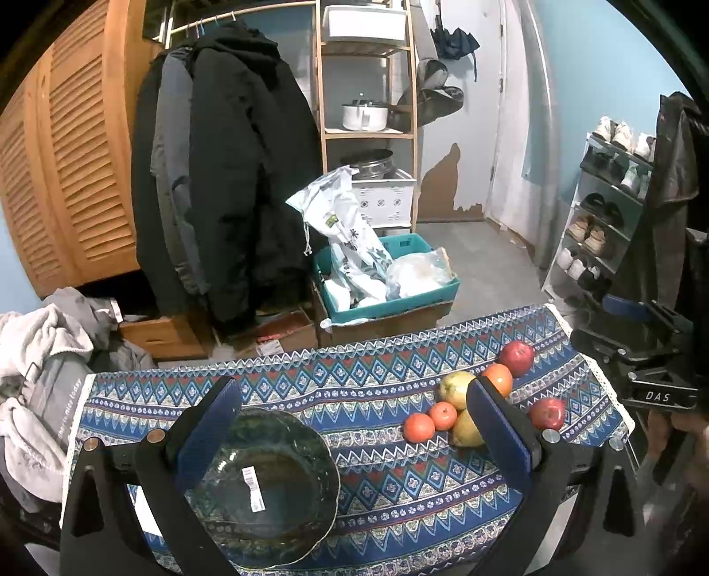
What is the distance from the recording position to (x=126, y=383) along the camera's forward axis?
39.0 cm

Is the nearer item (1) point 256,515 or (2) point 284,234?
(1) point 256,515

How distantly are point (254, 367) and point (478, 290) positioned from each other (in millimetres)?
1126

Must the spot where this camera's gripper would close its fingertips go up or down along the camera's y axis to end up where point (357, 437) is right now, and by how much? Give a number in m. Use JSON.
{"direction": "down", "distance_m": 0.168}

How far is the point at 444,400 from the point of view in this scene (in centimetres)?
39.2

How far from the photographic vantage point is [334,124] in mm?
858

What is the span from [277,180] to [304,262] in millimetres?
225

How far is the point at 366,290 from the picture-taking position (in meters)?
0.681

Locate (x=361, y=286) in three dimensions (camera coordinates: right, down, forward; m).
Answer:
(0.022, -0.031, 0.681)

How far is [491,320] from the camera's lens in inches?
21.07

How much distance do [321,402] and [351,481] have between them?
134 mm

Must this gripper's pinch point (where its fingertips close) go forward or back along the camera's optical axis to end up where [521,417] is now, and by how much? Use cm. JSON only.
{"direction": "back", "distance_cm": 5.6}

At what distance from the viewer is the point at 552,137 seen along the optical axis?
3.313 ft

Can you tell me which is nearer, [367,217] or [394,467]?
[394,467]

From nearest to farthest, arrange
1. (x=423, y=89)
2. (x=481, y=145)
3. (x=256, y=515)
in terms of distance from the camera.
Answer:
(x=256, y=515), (x=423, y=89), (x=481, y=145)

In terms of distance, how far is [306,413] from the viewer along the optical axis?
1.304ft

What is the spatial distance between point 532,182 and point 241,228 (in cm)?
175.5

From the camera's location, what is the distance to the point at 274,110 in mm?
512

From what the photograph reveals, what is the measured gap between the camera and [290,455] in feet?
1.119

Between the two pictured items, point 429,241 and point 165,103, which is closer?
point 165,103

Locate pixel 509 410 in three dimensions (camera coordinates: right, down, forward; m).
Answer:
(0.056, 0.040, 0.079)

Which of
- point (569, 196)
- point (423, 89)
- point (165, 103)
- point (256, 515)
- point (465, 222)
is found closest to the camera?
point (256, 515)

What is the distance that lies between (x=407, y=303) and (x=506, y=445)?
1.923ft

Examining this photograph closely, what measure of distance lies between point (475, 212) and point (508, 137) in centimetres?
64.8

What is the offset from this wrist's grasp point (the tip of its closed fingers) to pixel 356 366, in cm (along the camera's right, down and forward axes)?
(0.6, 8.2, 33.3)

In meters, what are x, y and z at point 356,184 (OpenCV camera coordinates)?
(0.009, -0.339, 0.751)

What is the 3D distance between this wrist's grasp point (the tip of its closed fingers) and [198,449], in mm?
81
